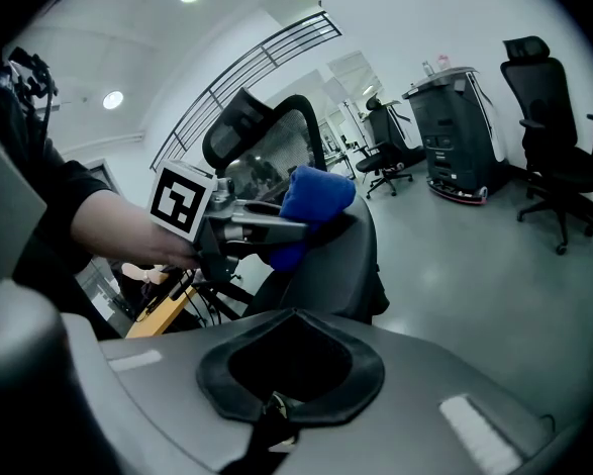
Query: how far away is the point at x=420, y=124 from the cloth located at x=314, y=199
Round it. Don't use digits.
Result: one hundred sixty-four centimetres
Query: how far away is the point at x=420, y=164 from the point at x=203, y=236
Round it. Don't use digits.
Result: two hundred eighty-seven centimetres
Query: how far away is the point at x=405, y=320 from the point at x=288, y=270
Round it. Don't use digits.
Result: eighty-five centimetres
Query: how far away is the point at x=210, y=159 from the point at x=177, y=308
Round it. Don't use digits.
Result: sixty-two centimetres
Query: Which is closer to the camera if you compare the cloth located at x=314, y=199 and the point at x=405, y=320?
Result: the cloth located at x=314, y=199
